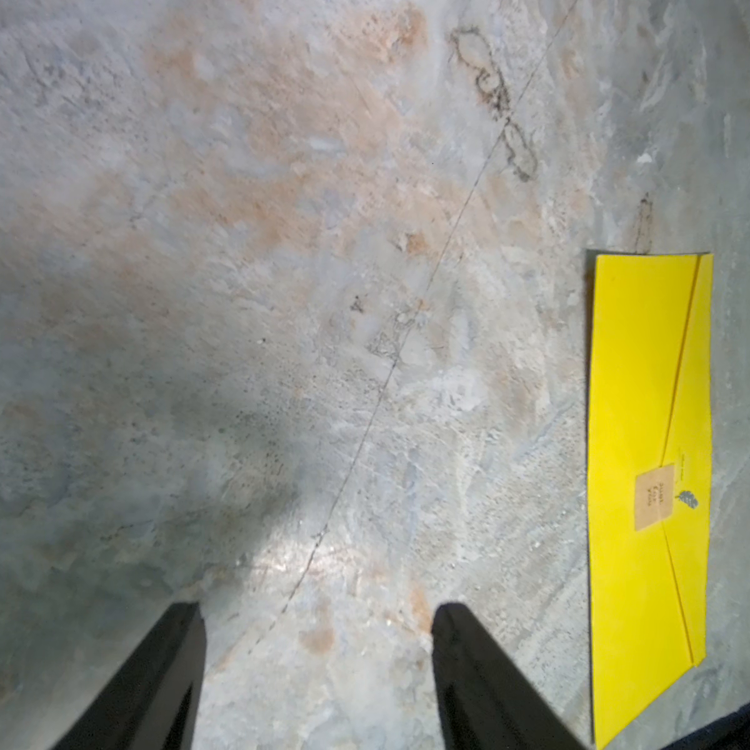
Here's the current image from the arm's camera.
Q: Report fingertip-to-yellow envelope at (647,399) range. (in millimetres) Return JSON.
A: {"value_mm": 202}
